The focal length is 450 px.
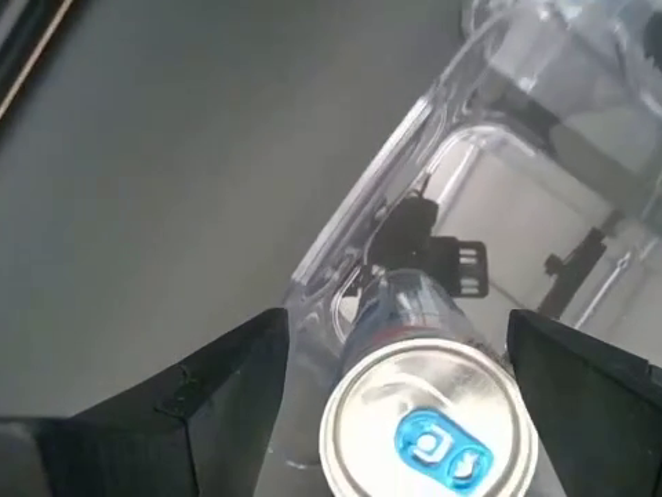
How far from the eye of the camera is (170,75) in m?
0.249

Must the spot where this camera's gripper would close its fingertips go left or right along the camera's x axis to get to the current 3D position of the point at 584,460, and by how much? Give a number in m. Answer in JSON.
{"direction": "right", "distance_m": 0.026}

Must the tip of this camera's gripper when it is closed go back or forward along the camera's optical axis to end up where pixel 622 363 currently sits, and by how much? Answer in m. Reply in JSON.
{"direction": "back", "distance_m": 0.038}

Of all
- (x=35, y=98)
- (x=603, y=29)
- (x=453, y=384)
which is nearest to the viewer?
(x=453, y=384)

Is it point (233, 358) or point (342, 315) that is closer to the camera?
point (233, 358)

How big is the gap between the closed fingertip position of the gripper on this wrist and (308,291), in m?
0.140

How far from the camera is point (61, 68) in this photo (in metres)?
0.258

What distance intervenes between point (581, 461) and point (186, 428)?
2.63 inches

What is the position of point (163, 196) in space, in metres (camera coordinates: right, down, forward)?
(-0.092, -0.028, 0.254)

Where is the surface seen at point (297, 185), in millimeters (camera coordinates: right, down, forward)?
(-18, -34, 242)

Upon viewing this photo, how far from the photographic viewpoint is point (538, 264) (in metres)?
0.225

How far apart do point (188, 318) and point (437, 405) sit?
0.189 m

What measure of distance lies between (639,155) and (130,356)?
0.296 m

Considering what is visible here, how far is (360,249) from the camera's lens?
0.783ft

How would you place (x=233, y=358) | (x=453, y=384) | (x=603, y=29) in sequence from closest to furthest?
(x=233, y=358)
(x=453, y=384)
(x=603, y=29)

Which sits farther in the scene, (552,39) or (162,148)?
(162,148)

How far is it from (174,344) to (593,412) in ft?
0.755

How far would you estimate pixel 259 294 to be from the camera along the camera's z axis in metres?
0.249

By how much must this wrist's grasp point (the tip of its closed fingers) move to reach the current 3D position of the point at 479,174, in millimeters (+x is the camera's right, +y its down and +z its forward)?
(59, -59, 119)

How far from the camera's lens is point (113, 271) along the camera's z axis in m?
0.261

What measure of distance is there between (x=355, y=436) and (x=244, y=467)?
0.031 meters

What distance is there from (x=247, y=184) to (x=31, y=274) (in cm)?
13.9

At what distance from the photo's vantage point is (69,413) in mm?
271

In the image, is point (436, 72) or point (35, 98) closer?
point (436, 72)

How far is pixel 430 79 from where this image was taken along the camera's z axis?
22.8 centimetres

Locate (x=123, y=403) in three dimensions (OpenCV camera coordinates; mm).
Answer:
(-28, 21, 63)

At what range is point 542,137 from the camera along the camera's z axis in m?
0.221
